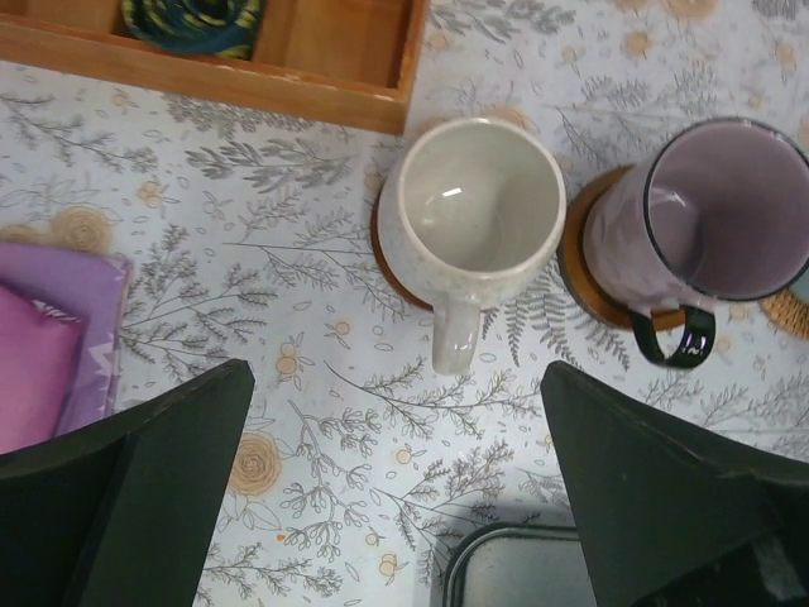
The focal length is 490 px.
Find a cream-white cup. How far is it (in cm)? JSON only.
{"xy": [470, 220], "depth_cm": 30.7}
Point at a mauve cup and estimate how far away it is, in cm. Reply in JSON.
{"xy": [703, 226], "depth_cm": 30.7}
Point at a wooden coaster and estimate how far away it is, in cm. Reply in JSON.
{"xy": [577, 277], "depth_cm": 30.8}
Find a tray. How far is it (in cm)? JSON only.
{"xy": [333, 60], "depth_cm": 32.1}
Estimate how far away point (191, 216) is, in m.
0.314
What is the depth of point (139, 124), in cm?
31.7
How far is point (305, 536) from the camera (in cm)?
30.3
